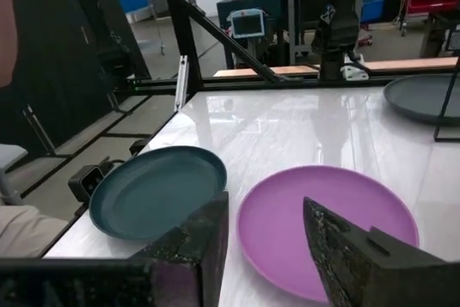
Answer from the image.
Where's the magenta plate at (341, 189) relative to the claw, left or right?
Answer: right
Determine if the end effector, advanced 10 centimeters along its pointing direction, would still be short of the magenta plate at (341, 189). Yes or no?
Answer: yes
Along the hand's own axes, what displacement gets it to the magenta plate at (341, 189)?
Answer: right 12.9 centimeters, down 11.6 centimeters, forward 22.7 centimeters
